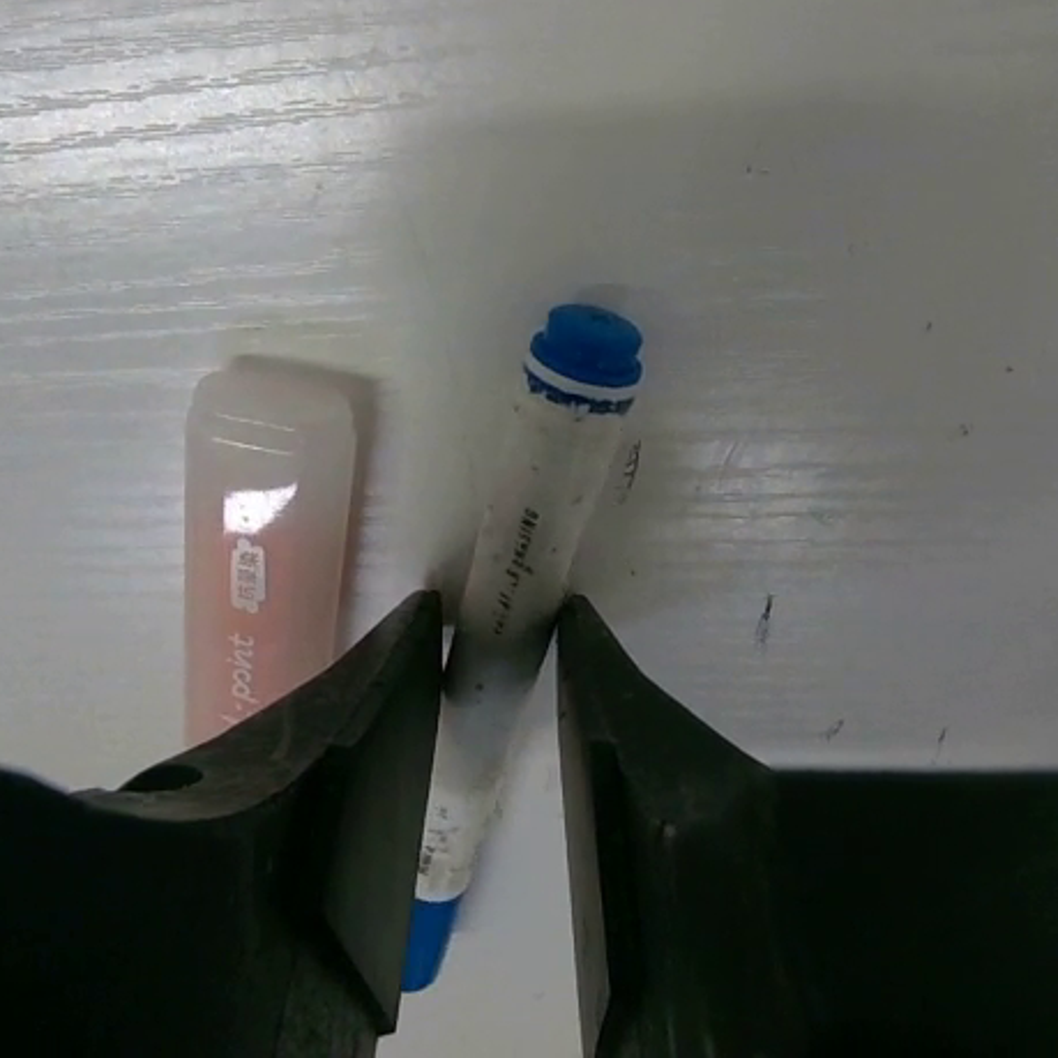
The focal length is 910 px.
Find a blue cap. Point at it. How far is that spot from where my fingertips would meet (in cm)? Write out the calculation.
Where the fingertips would meet: at (496, 614), depth: about 14.9 cm
Blue cap: at (586, 342), depth: about 11.5 cm
Ahead = object depth - fingertip depth = 11.5 - 14.9 = -3.4 cm
Right of the fingertips: about 1.3 cm
Down from the fingertips: about -3.9 cm
Straight-line distance = sqrt(ahead^2 + right^2 + down^2) = sqrt((-3.4)^2 + 1.3^2 + (-3.9)^2) = 5.3 cm
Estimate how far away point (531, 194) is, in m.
0.12
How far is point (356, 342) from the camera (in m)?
0.13
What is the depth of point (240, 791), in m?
0.07
